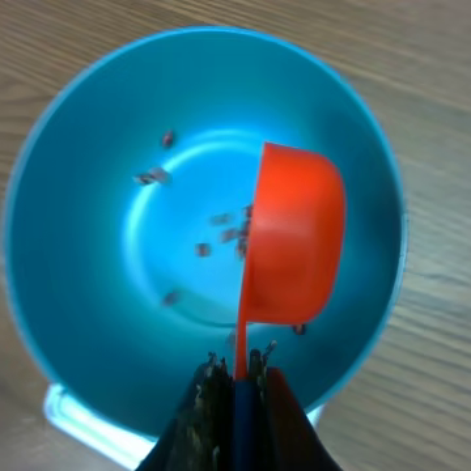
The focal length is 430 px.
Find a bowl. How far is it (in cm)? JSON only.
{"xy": [123, 268], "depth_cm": 23.0}
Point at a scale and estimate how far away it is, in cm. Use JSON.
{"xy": [127, 446], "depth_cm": 24.9}
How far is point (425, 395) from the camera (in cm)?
23.8
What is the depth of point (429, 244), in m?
0.247
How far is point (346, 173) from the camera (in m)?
0.195
